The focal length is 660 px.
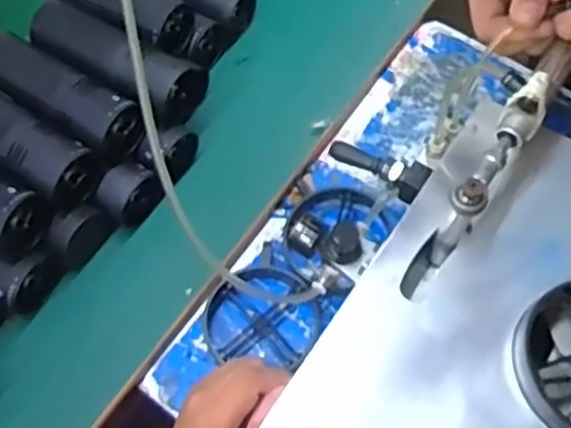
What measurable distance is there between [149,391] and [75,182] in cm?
18.8

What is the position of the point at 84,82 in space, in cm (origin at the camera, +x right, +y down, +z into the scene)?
(-17.4, -11.5, 57.1)

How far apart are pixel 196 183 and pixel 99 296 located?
0.138 metres

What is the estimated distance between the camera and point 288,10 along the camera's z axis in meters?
0.740

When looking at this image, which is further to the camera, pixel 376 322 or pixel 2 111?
pixel 2 111

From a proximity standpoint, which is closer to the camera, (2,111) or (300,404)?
(300,404)

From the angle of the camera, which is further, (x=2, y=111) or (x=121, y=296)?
(x=121, y=296)

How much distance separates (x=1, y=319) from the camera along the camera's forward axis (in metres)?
0.581

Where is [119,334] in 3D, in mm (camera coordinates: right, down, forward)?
(-152, 109, 618)

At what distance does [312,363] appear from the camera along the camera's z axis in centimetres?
43.3

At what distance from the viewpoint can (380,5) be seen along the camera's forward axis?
29.38 inches

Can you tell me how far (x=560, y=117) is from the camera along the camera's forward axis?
0.678 meters

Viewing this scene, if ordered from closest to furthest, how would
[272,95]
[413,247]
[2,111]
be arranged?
1. [413,247]
2. [2,111]
3. [272,95]

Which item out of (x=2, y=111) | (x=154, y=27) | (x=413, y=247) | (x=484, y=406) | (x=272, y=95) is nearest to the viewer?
(x=484, y=406)

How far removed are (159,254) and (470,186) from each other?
1.091ft

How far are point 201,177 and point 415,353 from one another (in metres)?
0.300

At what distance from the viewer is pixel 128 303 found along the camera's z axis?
62.2 centimetres

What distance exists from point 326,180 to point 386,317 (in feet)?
0.830

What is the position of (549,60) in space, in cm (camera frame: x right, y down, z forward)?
(18.4, -10.7, 45.5)

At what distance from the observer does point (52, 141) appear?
0.549 metres

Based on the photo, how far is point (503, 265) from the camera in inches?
17.74

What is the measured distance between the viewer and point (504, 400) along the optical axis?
414mm

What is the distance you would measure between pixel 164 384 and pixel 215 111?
0.273m
